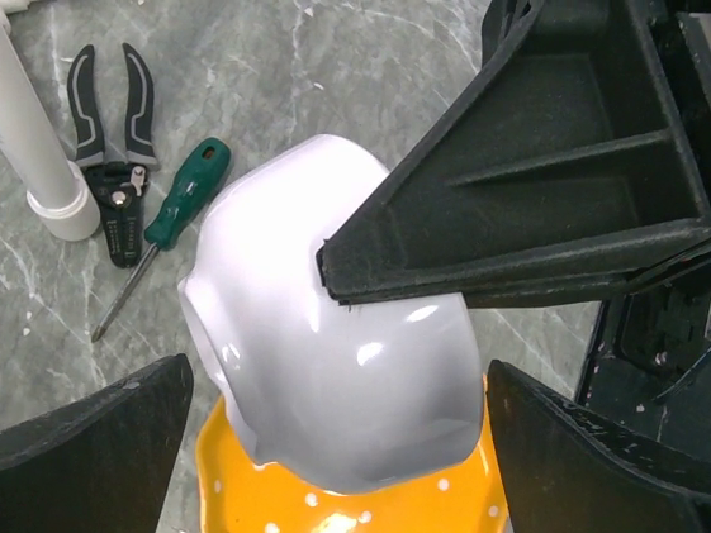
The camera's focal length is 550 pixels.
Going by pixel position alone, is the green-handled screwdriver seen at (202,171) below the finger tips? no
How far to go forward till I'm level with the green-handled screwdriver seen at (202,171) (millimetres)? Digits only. 224
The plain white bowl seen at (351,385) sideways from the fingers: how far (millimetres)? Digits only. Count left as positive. -4
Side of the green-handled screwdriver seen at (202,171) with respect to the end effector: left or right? left
